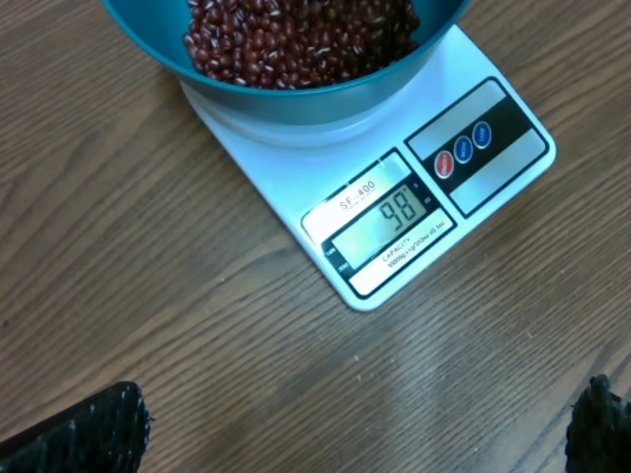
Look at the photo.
Prompt: how far forward along the gripper's pointing direction is the display at (x=400, y=209) relative to the finger tips
(1) 16 centimetres (2) 34 centimetres (3) 71 centimetres
Response: (1) 16 centimetres

Prompt: For the hand to aim right at the blue bowl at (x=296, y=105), up or down according to its camera?
(1) up (2) down
Response: (1) up

Prompt: From this vantage point, how far off is the scale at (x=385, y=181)?
(1) 13 centimetres (2) 3 centimetres (3) 25 centimetres (4) 7 centimetres
Response: (3) 25 centimetres

Prompt: Horizontal alignment with the blue bowl requires moving which way, left or right?
(1) left (2) right
Response: (1) left

